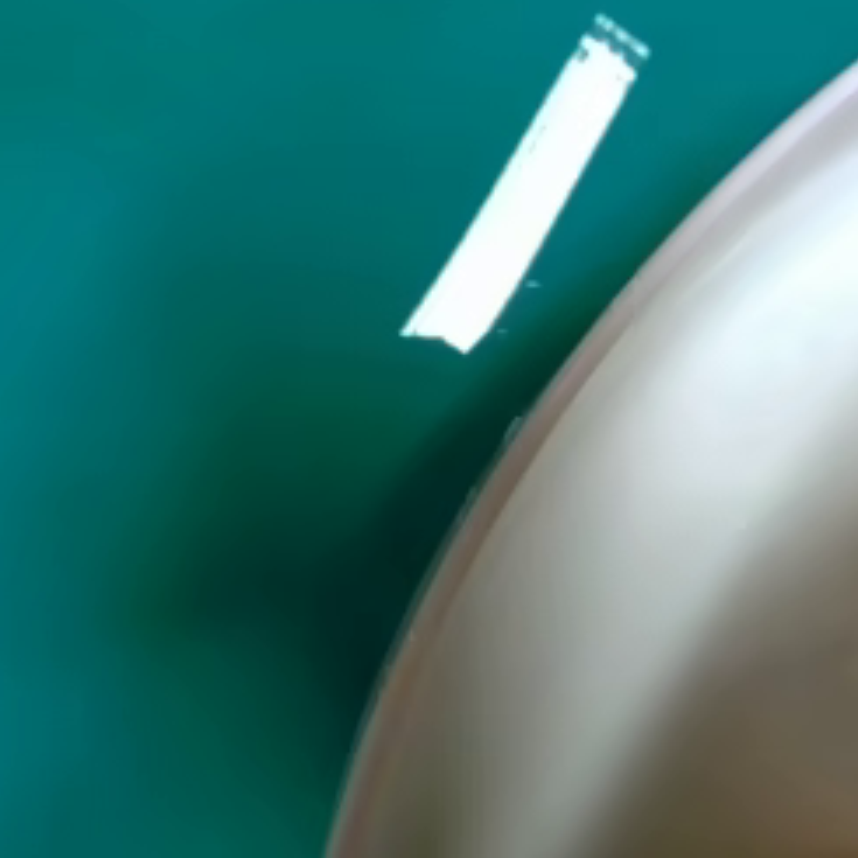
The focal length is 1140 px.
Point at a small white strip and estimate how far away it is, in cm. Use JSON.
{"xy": [520, 190], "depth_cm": 13.3}
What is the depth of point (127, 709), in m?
0.14
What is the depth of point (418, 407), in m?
0.14
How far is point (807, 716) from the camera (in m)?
0.12
